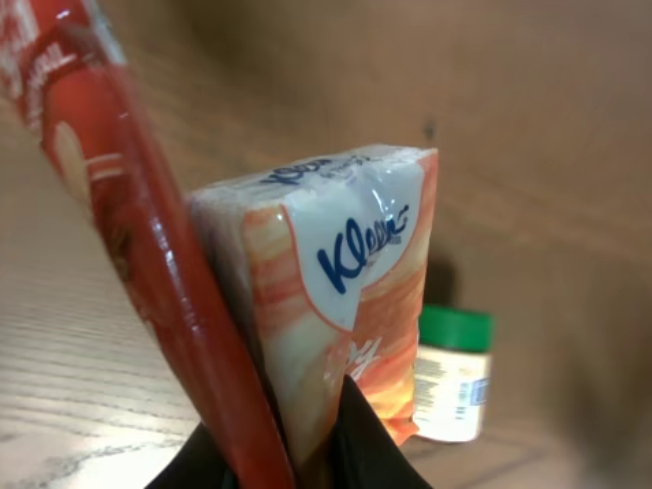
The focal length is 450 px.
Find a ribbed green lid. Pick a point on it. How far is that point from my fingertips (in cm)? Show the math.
Where the fingertips would meet: at (277, 401), depth ~ 9.5 cm
Ribbed green lid: at (453, 329), depth ~ 27.4 cm
Forward = object depth - fingertip depth = 27.4 - 9.5 = 17.9 cm
Right of the fingertips ~ 10.7 cm
Down from the fingertips ~ 1.9 cm
Total distance = sqrt(forward**2 + right**2 + down**2) = sqrt(17.9**2 + 10.7**2 + 1.9**2) = 20.9 cm
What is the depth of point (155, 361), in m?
0.283
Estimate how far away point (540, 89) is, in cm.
36.5
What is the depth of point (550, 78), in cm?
36.7
